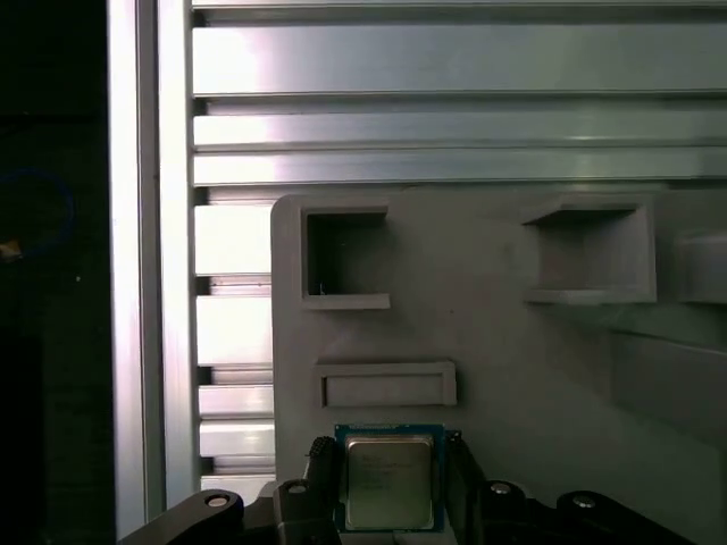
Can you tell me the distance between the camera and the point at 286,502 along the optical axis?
0.103 metres

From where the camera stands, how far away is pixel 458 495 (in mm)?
125

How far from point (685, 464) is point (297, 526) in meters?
0.190

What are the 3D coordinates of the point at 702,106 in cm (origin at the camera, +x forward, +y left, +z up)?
(20.4, -15.6, 7.9)

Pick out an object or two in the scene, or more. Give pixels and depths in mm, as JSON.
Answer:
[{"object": "open square pocket", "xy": [347, 256], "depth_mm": 193}, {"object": "cpu", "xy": [389, 483], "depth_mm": 147}]

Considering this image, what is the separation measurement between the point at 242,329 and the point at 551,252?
0.458 feet

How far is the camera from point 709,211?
19.8 cm

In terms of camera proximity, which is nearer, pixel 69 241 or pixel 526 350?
pixel 526 350

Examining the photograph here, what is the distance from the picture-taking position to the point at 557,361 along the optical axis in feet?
0.637

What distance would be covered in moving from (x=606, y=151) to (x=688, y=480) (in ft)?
0.495

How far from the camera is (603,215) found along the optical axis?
0.167 metres

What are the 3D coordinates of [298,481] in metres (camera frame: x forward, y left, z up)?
(0.115, 0.017, -0.053)

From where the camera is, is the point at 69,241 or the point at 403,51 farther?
the point at 69,241

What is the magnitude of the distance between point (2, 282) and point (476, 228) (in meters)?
1.229

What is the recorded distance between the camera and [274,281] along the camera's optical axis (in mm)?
194

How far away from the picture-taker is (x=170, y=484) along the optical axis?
0.651 ft

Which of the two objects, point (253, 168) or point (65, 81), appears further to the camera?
point (65, 81)

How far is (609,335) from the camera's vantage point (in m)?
0.193
